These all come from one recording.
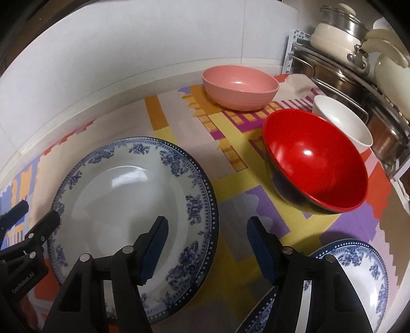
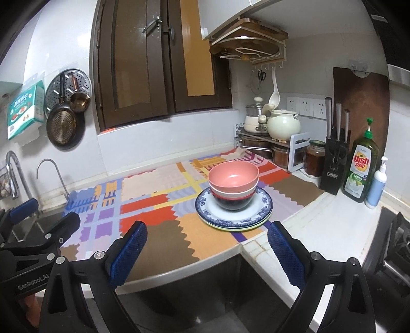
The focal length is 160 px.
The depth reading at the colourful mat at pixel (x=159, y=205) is 498 millimeters.
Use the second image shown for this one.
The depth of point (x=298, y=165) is 617 millimeters.
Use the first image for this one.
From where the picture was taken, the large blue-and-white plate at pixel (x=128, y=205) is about 150 millimeters away.
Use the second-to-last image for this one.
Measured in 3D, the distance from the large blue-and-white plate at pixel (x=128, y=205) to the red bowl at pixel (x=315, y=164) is 216 millimeters.
